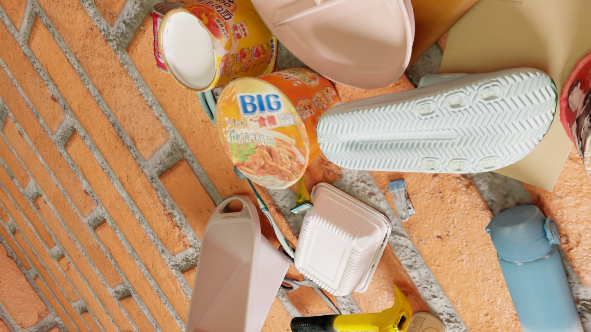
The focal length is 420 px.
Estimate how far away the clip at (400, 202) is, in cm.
57.1
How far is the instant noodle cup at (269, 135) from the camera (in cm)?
56.8
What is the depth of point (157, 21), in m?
0.624
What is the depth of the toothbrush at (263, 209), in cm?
72.7
